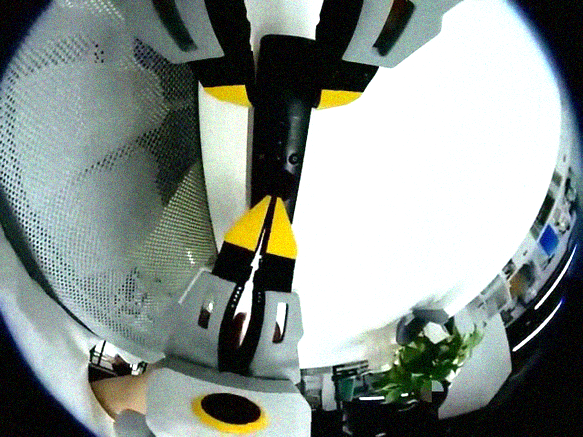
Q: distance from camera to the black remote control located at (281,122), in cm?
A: The depth of the black remote control located at (281,122) is 12.5 centimetres.
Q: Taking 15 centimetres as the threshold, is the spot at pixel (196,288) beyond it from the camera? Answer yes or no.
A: no
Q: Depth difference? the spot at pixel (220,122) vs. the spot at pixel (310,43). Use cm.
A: The extra depth of the spot at pixel (220,122) over the spot at pixel (310,43) is 4.7 centimetres.
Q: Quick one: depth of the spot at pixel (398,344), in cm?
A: The depth at the spot at pixel (398,344) is 36.4 centimetres.
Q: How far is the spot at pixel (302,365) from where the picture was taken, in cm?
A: The distance between the camera and the spot at pixel (302,365) comes out to 86.2 centimetres.
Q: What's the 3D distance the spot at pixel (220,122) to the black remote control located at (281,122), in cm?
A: The vector from the spot at pixel (220,122) to the black remote control located at (281,122) has a length of 4.9 centimetres.
